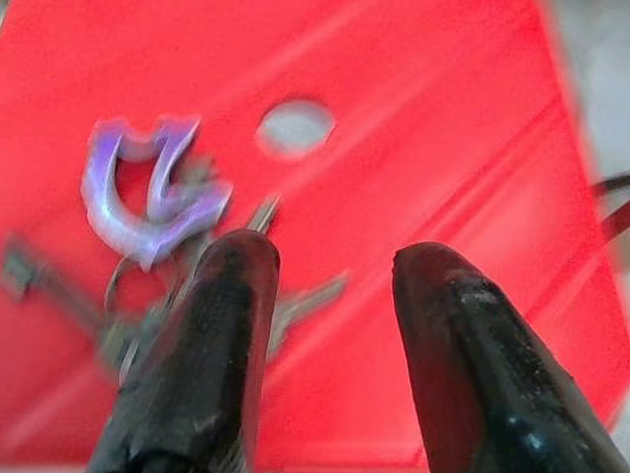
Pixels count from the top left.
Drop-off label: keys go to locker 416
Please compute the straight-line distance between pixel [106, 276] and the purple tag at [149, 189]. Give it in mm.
36 millimetres.
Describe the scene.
A bunch of keys with a shiny purple keyring charm lies on a bright red surface that has a hole in it. Two black gripper fingers reach in from the bottom, and the one on the left partly covers the keys. A greyish background shows at the right edge.
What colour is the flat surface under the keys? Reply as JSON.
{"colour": "red"}
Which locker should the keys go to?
The keys should go to locker 416.
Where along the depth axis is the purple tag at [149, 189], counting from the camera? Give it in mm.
178 millimetres.
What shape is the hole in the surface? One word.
Oval
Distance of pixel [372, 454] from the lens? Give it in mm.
159 millimetres.
